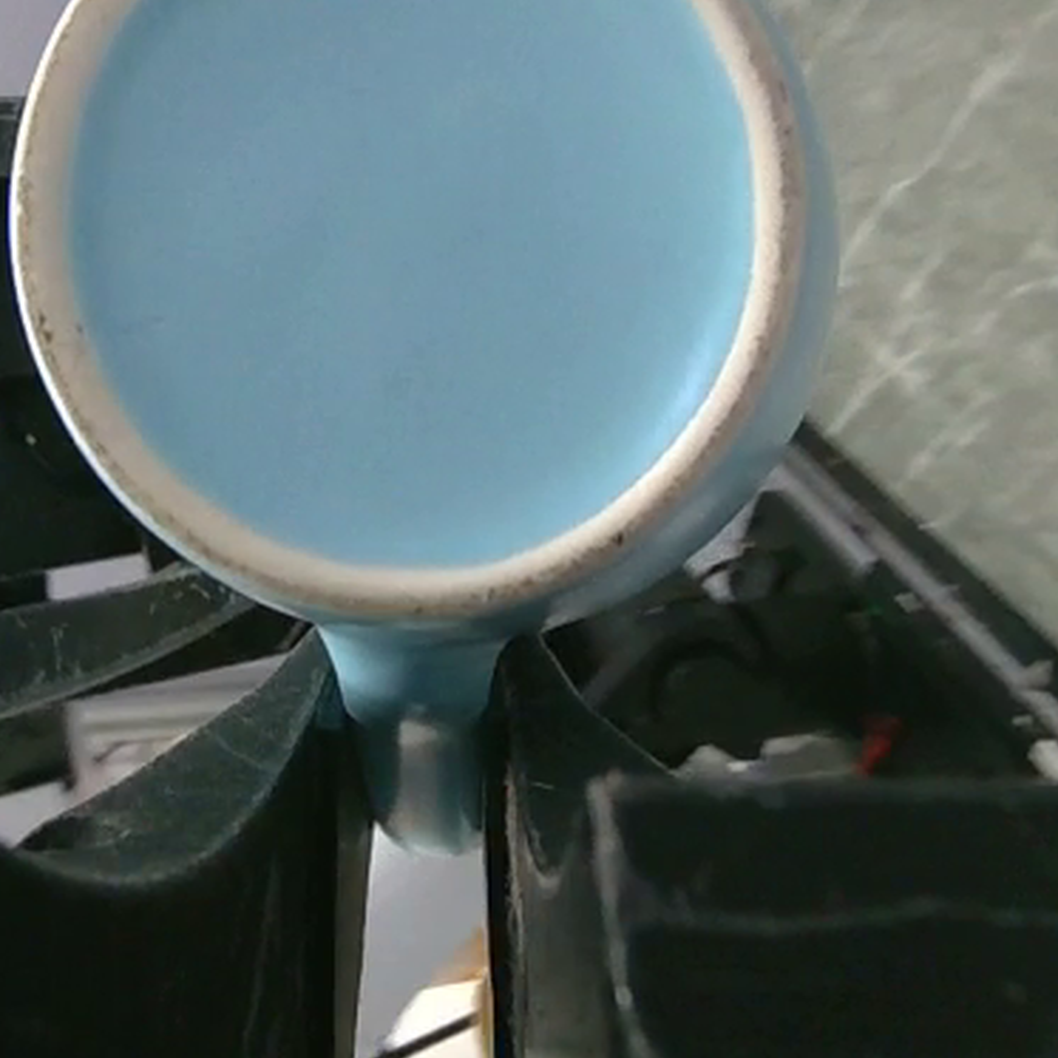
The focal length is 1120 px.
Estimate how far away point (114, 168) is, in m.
0.088
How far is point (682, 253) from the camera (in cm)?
8.6
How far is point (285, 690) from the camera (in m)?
0.106
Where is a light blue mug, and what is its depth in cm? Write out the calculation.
Pixel: (424, 234)
Edge pixels: (137, 512), (758, 8)
Apparent span = √((758 − 137)² + (512 − 8)²) = 800 px
True span ≈ 6.2 cm
Distance from the camera = focal length × true span / apparent span = 1120 × 6.2 / 800 = 8.7 cm
